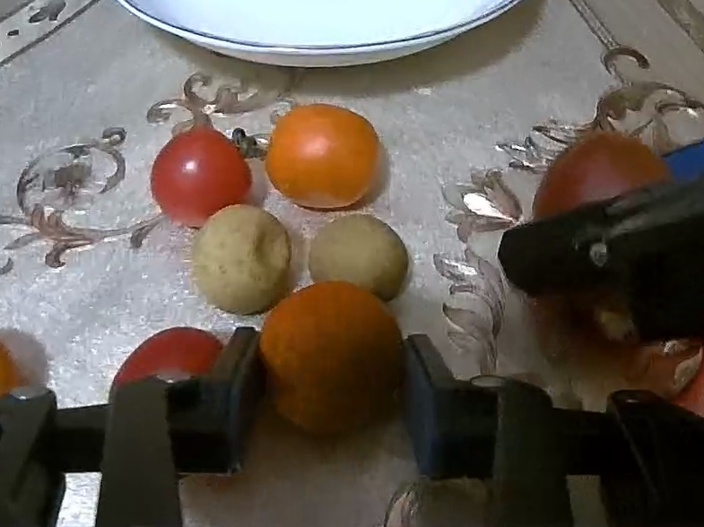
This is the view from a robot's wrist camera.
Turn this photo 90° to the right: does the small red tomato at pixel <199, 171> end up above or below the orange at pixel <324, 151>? Above.
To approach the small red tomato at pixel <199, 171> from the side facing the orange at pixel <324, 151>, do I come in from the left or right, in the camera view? Right.
